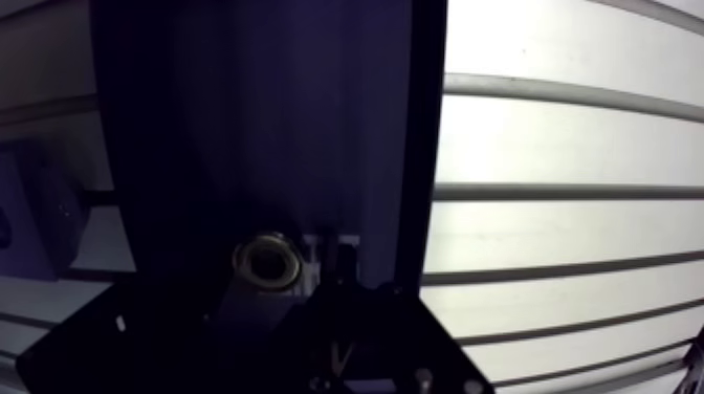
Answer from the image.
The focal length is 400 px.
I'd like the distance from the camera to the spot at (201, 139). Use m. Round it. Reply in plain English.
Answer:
The depth of the spot at (201, 139) is 0.16 m.
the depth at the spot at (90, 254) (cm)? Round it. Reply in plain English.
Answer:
Along the camera's viewing axis, the spot at (90, 254) is 19 cm out.
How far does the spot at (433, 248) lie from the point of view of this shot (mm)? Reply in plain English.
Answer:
The range from the camera to the spot at (433, 248) is 194 mm.
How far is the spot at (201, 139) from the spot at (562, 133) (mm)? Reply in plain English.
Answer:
The real-world distance between the spot at (201, 139) and the spot at (562, 133) is approximately 162 mm.
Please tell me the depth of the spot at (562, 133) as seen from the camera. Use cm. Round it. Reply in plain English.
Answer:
The spot at (562, 133) is at a depth of 17 cm.
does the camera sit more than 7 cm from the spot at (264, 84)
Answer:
yes
